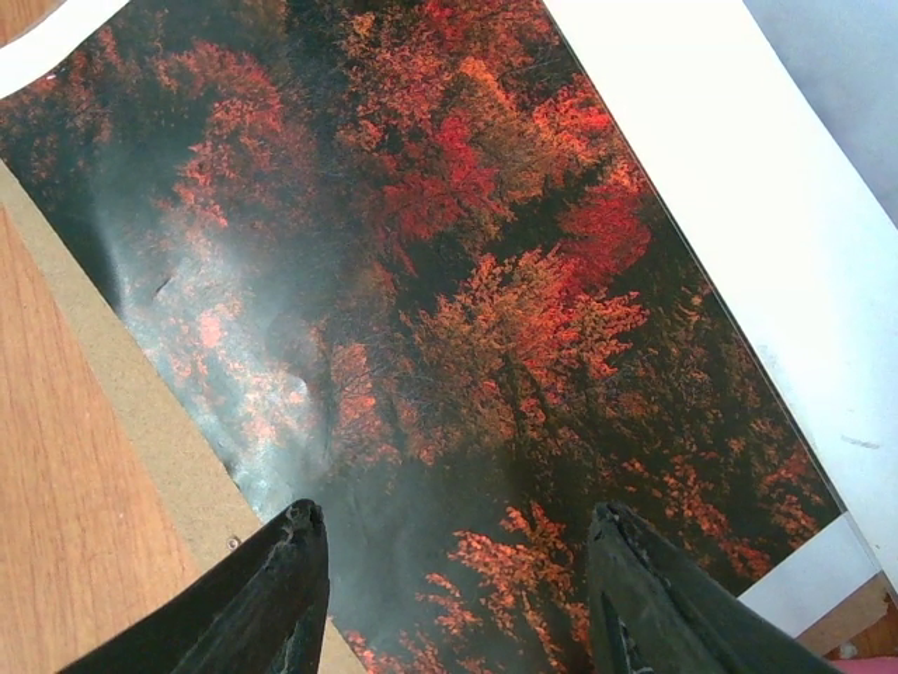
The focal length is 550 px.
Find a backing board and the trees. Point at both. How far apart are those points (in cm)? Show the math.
Backing board: pixel (126, 421), depth ~ 17.5 cm
Trees: pixel (526, 330), depth ~ 16.0 cm
Offset in the image plane ~ 13.0 cm
Depth offset = 17.5 - 16.0 = 1.5 cm
Total distance = sqrt(offset in the image plane**2 + depth offset**2) = sqrt(13.0**2 + 1.5**2) = 13.1 cm
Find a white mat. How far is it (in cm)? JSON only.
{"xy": [730, 183], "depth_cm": 15.8}
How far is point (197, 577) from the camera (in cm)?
16.7
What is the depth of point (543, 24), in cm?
17.0
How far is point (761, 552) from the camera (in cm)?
14.6
